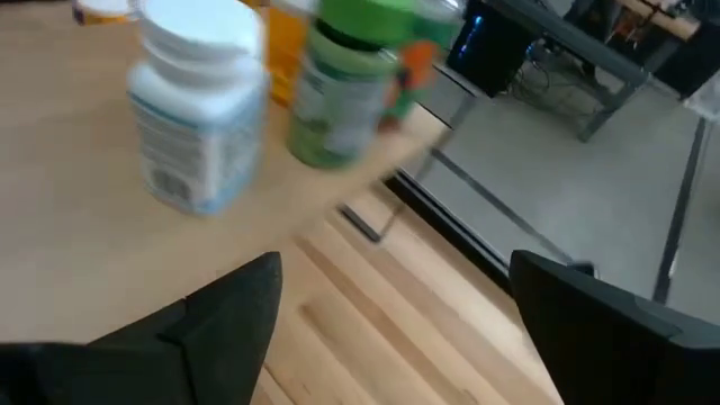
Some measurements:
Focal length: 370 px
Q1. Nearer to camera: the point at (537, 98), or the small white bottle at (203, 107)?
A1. That's the small white bottle at (203, 107).

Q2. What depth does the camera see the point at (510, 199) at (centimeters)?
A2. 183.0 centimeters, roughly.

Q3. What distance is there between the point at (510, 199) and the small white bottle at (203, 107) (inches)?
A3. Estimated: 73.4 inches.

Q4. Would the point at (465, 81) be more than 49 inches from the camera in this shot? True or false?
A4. true

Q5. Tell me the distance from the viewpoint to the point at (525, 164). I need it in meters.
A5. The point at (525, 164) sits about 2.083 meters away.

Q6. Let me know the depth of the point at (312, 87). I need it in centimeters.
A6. I'd say 18.1 centimeters.

